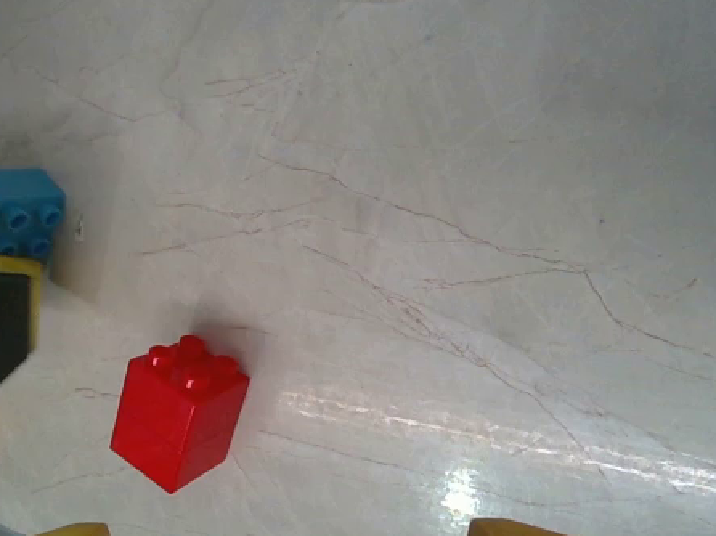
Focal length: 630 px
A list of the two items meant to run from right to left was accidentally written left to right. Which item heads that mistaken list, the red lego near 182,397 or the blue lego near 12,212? the blue lego
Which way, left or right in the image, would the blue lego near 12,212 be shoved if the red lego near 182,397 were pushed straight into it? left
